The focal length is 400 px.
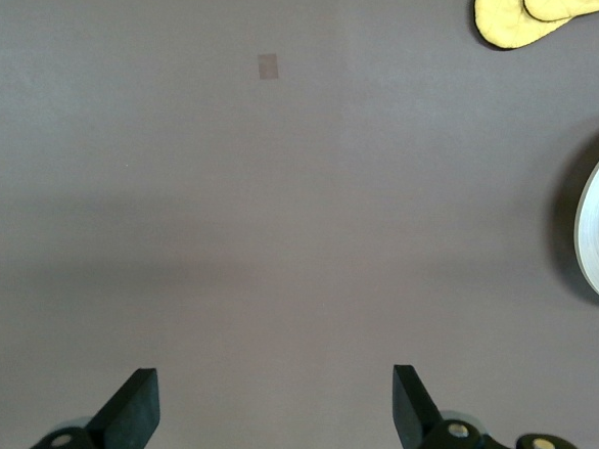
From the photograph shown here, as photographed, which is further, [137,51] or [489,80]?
[489,80]

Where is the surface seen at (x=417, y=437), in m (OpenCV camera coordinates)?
(0.035, 0.063, 0.117)

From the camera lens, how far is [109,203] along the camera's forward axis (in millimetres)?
518

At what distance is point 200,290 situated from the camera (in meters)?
0.553

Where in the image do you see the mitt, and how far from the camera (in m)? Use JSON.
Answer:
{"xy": [545, 5], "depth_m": 0.475}

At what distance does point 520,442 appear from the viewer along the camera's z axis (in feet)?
0.321

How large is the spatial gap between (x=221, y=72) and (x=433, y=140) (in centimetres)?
29.0

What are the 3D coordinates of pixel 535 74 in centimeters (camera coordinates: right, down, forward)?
(31.2, -19.9, 51.8)

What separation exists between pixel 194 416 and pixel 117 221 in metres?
0.315

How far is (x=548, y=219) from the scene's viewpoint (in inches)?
22.19

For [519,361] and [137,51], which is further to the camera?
[519,361]

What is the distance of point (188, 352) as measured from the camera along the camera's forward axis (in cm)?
57.3

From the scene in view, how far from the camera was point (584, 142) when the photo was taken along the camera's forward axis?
542mm

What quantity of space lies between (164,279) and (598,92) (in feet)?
2.113

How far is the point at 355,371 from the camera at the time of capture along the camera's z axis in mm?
598

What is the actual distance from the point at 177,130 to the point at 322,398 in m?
0.442

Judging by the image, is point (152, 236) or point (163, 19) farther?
point (152, 236)

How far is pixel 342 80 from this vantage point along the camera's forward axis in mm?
504
